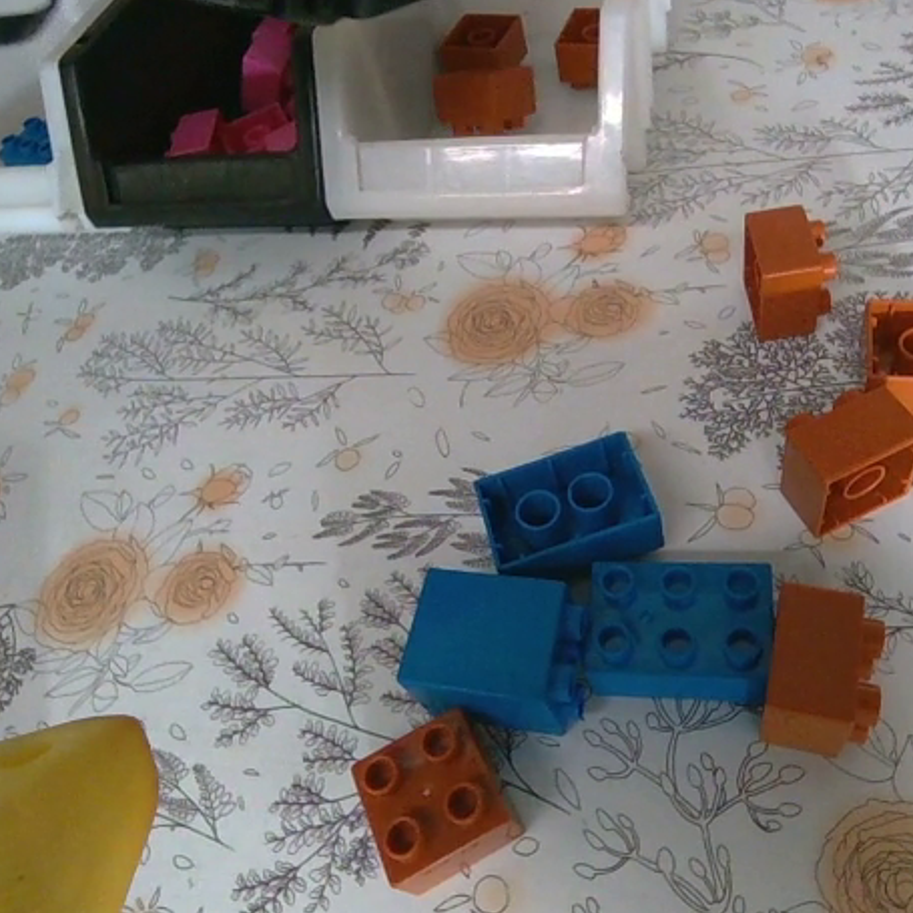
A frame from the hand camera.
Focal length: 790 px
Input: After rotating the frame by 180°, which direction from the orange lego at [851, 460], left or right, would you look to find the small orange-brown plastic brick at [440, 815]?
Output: right
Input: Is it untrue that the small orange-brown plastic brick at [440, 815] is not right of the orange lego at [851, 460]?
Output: no
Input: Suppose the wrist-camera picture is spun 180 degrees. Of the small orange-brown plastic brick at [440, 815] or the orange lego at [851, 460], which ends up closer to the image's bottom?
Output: the orange lego
